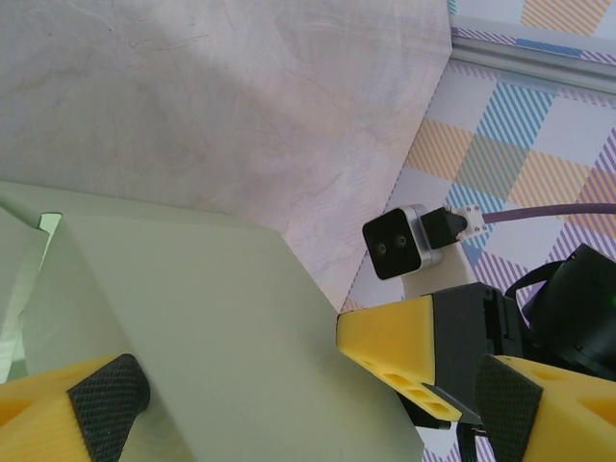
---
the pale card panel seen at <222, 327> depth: 136 mm
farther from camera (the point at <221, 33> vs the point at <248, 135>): The point at <248, 135>
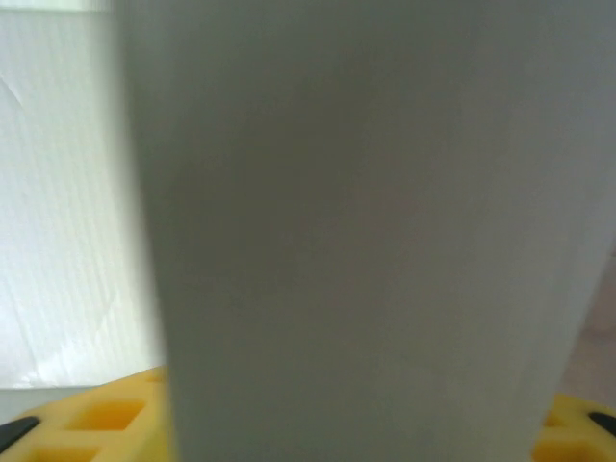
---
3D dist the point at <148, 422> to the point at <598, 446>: 68 mm
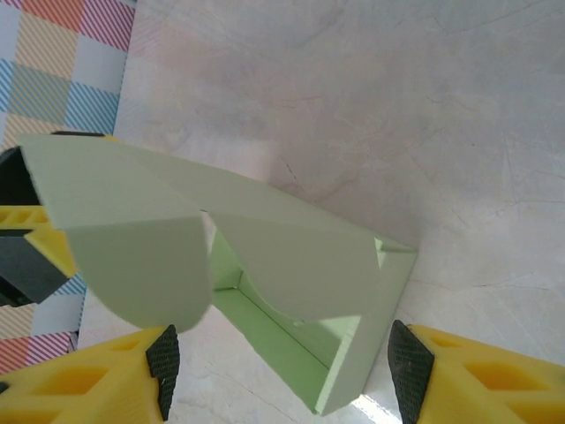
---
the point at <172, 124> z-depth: 467 mm
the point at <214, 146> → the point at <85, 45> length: 469 mm
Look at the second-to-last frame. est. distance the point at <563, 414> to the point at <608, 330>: 26 mm
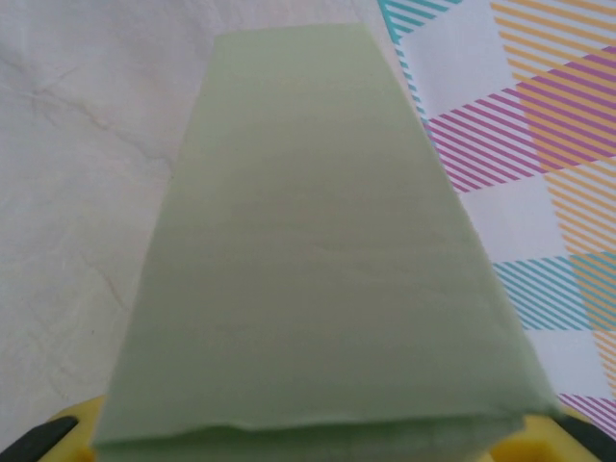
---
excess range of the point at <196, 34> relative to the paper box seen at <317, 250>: 145 mm
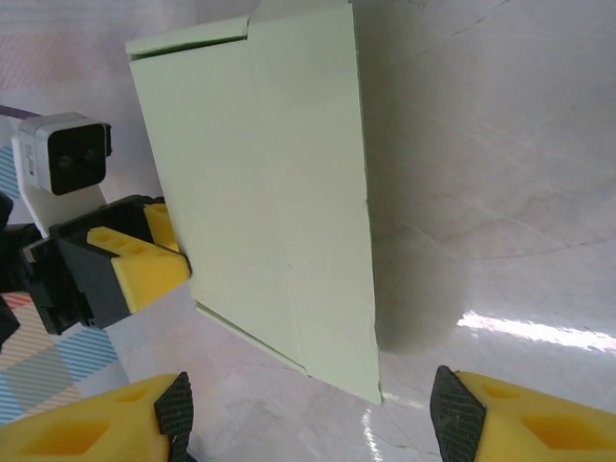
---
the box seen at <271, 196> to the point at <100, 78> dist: 258 mm
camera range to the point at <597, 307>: 129 mm
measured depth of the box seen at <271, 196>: 161 mm
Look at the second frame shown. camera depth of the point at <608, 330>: 76 mm
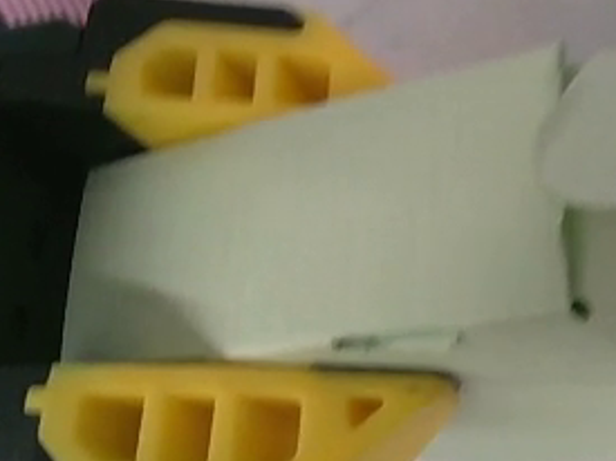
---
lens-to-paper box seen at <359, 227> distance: 131 mm
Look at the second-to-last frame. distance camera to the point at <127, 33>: 275 mm
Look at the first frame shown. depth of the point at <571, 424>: 62 mm
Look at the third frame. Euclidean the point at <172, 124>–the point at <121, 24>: 372 mm
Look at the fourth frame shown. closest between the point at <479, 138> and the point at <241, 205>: The point at <241, 205>
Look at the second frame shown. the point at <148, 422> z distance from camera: 62 mm
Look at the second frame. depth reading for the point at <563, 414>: 62 mm
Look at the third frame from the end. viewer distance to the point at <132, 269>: 166 mm
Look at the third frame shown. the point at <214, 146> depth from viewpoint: 380 mm
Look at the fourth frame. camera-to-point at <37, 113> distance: 150 mm
